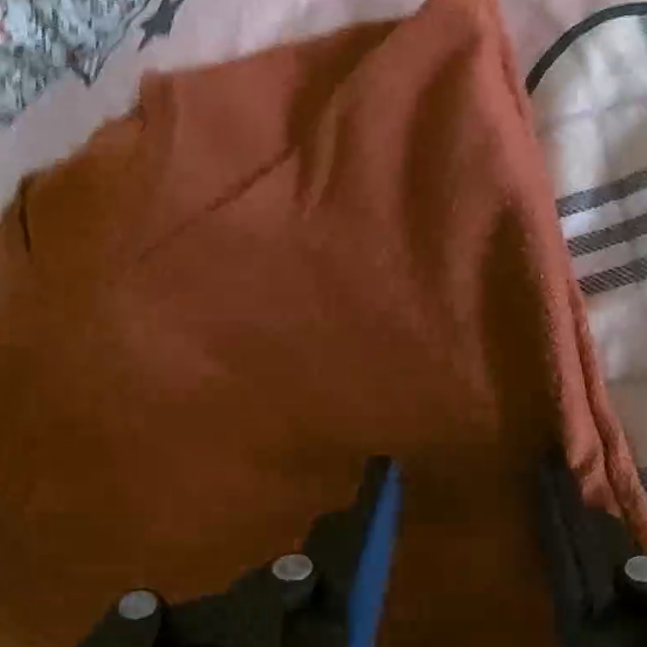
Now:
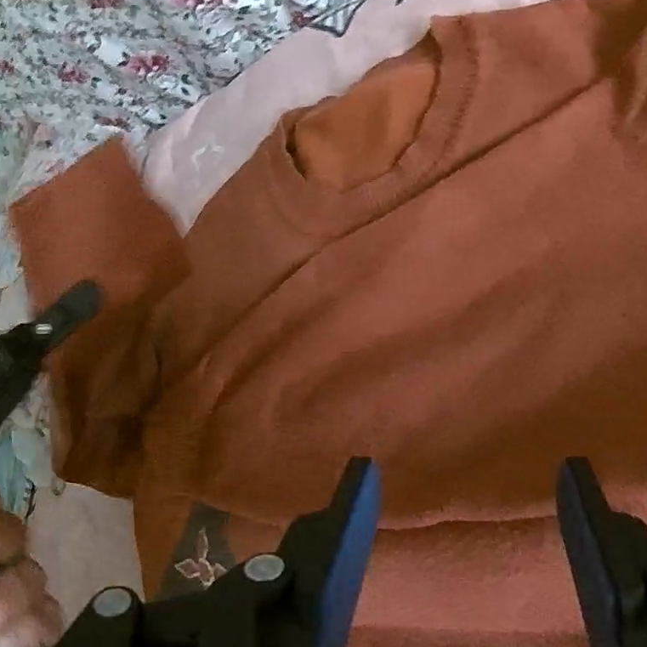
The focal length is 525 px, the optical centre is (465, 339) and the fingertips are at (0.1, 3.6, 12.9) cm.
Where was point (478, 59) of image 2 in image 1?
[173, 127]
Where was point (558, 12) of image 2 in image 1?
[263, 66]
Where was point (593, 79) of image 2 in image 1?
[283, 152]
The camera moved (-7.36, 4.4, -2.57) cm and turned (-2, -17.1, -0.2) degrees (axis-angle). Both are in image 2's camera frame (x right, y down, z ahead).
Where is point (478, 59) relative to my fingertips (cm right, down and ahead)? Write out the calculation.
Match in image 1: (173, 127)
Lens distortion: too large to triangulate
Depth by eye ≈ 24.8 cm
Right of the camera ≈ 0.6 cm
Down from the camera ≈ -14.7 cm
Offset = (right, down, depth) - fingertips = (0.6, -14.7, 24.8) - (0.1, 3.6, 12.9) = (0.5, -18.3, 11.9) cm
Is that point where the fingertips would close? no
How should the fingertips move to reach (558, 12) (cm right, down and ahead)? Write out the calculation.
Match in image 1: (263, 66)
Lens distortion: too large to triangulate
Depth by eye ≈ 22.5 cm
Right of the camera ≈ 4.7 cm
Down from the camera ≈ -16.5 cm
Offset = (right, down, depth) - fingertips = (4.7, -16.5, 22.5) - (0.1, 3.6, 12.9) = (4.6, -20.1, 9.6) cm
Is that point where the fingertips would close? no
